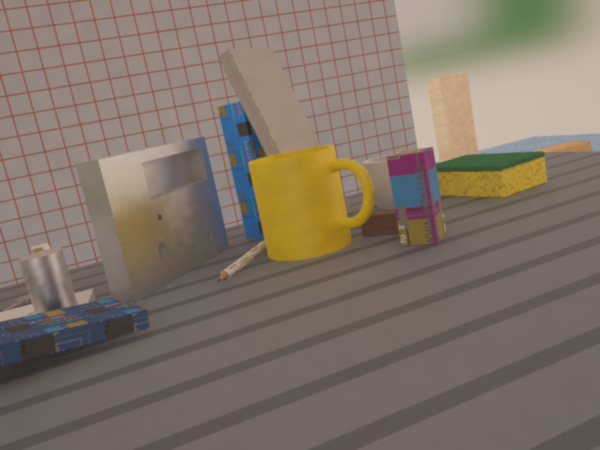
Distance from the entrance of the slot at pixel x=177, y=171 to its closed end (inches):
0.7
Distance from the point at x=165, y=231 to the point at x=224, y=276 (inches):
3.1
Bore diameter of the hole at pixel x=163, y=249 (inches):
0.6
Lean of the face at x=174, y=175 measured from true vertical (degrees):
0
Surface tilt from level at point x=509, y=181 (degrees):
90
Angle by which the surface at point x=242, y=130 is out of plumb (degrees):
1
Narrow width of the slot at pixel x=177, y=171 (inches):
1.3
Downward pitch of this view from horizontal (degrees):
11
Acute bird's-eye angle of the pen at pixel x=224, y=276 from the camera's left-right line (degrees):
72
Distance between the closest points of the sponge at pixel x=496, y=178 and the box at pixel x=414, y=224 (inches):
5.1
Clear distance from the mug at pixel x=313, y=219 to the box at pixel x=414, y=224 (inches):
0.8
